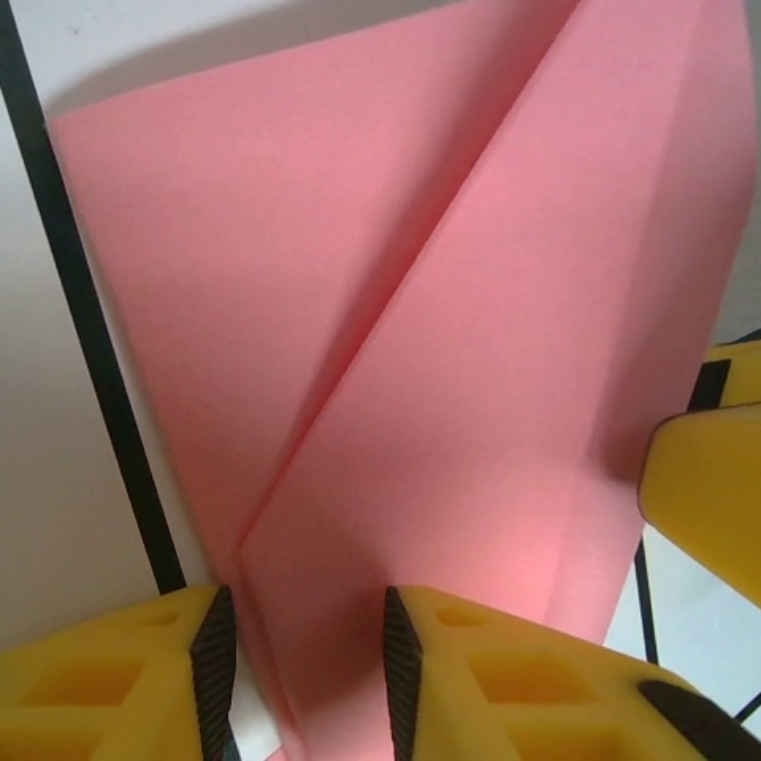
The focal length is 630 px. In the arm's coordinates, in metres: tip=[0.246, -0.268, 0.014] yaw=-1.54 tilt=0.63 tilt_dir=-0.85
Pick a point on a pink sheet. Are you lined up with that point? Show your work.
Pink sheet: pixel (414, 257)
Where the gripper would land if lowered straight down: (290, 598)
Error right in the image ≈ 0.023 m
Error up in the image ≈ 0.054 m
Image right, in the arm's axes = (cos(yaw), sin(yaw)) = (cos(-1.54), sin(-1.54)) = (0.031, -1.000)
Image up, in the arm's axes = (-sin(yaw), cos(yaw)) = (1.000, 0.031)
Move = error right · image right + error up · image up = 0.023 · (0.031, -1.000) + 0.054 · (1.000, 0.031) = (0.055, -0.021) m
Target = tip + move = (0.246, -0.268) + (0.055, -0.021) = (0.301, -0.289) m
Length of the move = √(0.055² + (-0.021)²) = 0.059 m
Lined up (within 0.02 m)? 0.059 ≥ 0.02, so no
